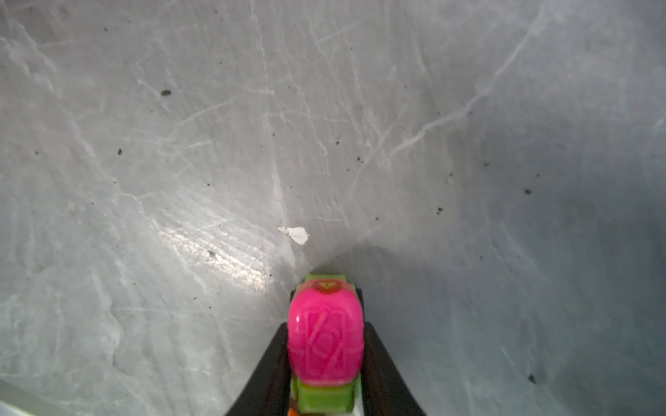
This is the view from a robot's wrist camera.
How far back from the lens is the pink-roofed car at (325,342), in mm? -> 73
What's the z-distance of the point at (147,268) from the camera, in mm? -> 107
distance from camera to the point at (389,135), in mm? -> 101
What's the length of the vector from the pink-roofed car at (325,342) to the point at (586,348), in mm? -> 130
Tell me the distance between the camera and the point at (167,210). (in mm) -> 104
What's the length of the vector from the point at (167,210) to the point at (389,135), in mm? -> 103
Range to the point at (271,193), in mm? -> 104
I need to know if the point at (389,294) is closer than 180 mm to the camera. (Y/N) -> Y.
